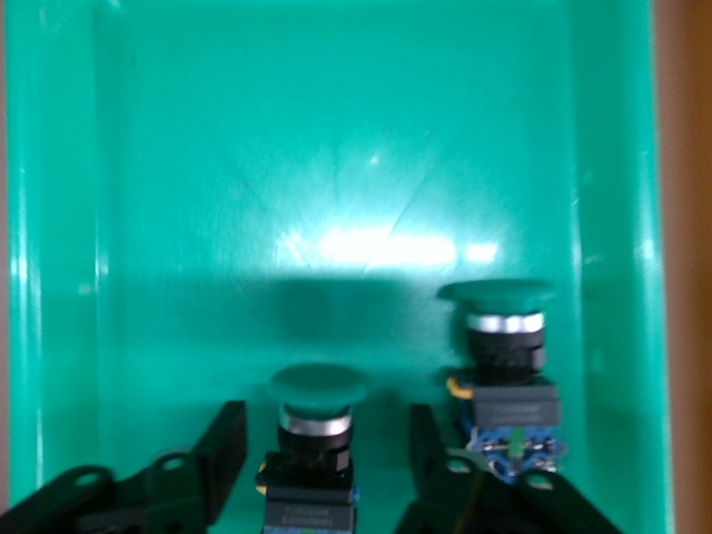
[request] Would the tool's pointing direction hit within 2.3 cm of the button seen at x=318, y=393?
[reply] yes
